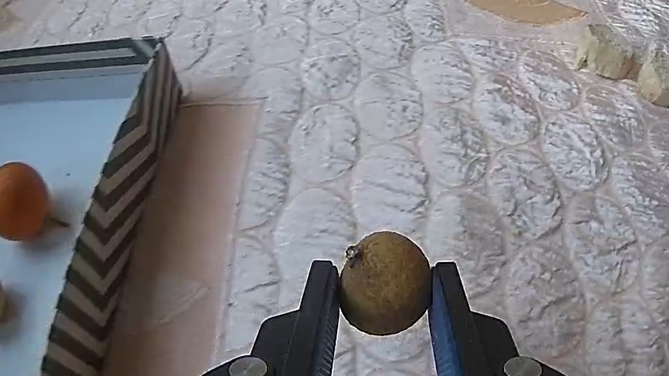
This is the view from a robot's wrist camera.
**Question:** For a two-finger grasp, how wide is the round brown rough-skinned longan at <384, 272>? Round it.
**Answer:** 2 cm.

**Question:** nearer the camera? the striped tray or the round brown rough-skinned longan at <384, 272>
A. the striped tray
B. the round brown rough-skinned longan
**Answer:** B. the round brown rough-skinned longan

